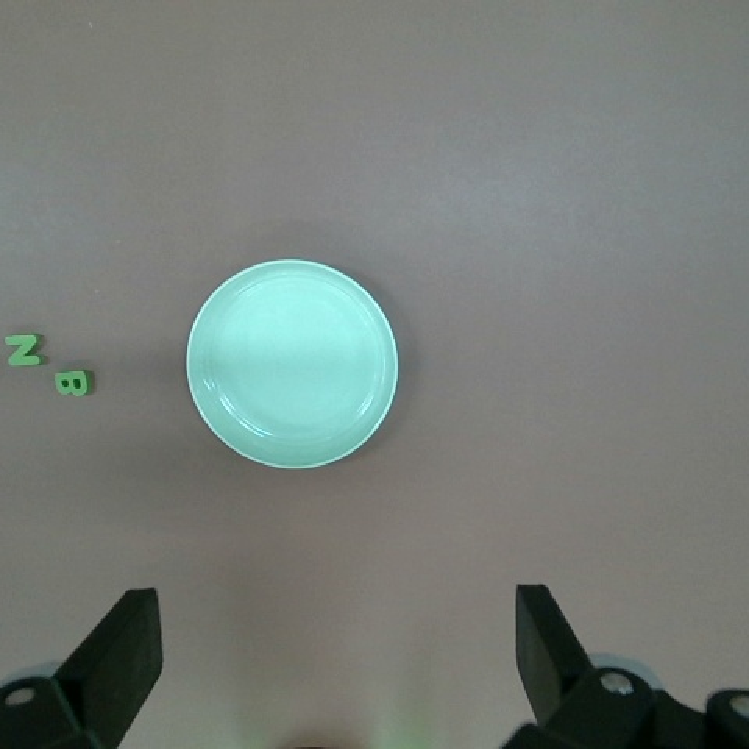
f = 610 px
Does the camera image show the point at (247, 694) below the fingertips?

Yes

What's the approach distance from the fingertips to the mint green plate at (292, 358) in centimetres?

Around 42.9 centimeters

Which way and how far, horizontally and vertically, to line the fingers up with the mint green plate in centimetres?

Left: 6.8 centimeters; up: 2.9 centimeters

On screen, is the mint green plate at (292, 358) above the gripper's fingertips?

Yes

